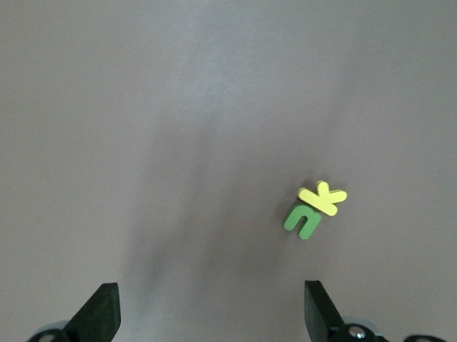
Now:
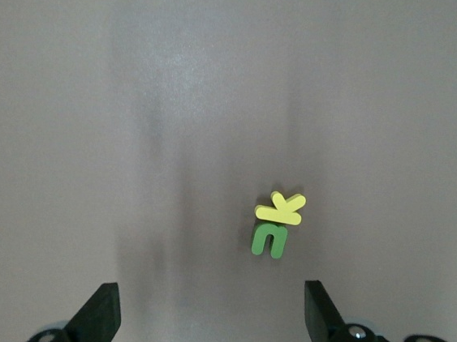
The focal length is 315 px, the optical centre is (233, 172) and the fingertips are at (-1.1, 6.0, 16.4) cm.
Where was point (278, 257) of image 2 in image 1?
[306, 239]
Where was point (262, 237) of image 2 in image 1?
[297, 216]
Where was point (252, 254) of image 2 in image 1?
[283, 228]
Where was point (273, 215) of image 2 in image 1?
[313, 200]
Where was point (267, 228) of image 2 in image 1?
[304, 210]
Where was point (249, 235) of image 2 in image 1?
[285, 211]
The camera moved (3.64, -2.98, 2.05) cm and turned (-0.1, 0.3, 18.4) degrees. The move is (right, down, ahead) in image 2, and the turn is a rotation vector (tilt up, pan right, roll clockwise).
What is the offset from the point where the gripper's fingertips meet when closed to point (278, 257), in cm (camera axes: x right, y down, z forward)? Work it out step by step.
Match in image 1: (306, 239)
Lens distortion: small
Without the rotation = (306, 239) rotated by (0.1, -0.3, -18.4) degrees = (322, 212)
Shift in y = 212 - 257 = -45 px
Pixels from centre = 212 - 172 = 40 px
Depth = (focal length · move down - pixels from centre · move ahead) / shift = (315 · (-2.98) - 40 · 2.05) / (-45) = (-938.7 - 82) / (-45) = -1020.7 / (-45) = 22.7 cm
Right of the camera = (x - centre x) · depth / focal length = (278 - 233) · 22.7 / 315 = 3.2 cm
Down from the camera = (y - centre y) · depth / focal length = (257 - 172) · 22.7 / 315 = 6.1 cm
Offset = (right, down, depth) - fingertips = (3.2, 6.1, 22.7) - (-1.1, 6.0, 16.4) = (4.3, 0.1, 6.3) cm
Is that point where the fingertips would close? no
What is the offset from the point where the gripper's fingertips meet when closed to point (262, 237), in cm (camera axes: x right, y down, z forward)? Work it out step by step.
Match in image 1: (297, 216)
Lens distortion: small
Without the rotation = (297, 216) rotated by (0.1, -0.3, -18.4) degrees = (306, 193)
Shift in x = 306 - 262 = 44 px
Pixels from centre = 306 - 233 = 73 px
Depth = (focal length · move right - pixels from centre · move ahead) / shift = (315 · 3.64 - 73 · 2.05) / 44 = (1146.6 - 149.65) / 44 = 996.95 / 44 = 22.7 cm
Right of the camera = (x - centre x) · depth / focal length = (262 - 233) · 22.7 / 315 = 2.1 cm
Down from the camera = (y - centre y) · depth / focal length = (237 - 172) · 22.7 / 315 = 4.7 cm
Offset = (right, down, depth) - fingertips = (2.1, 4.7, 22.7) - (-1.1, 6.0, 16.4) = (3.2, -1.3, 6.3) cm
Is that point where the fingertips would close? no
